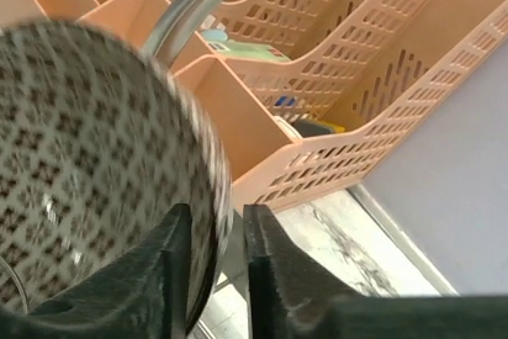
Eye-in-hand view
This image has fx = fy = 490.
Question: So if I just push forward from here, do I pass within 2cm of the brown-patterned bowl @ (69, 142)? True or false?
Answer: false

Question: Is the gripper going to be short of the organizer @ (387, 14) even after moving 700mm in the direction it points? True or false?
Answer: false

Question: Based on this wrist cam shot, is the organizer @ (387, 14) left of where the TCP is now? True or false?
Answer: false

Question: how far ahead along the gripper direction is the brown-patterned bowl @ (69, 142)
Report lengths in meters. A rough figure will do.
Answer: 0.03m

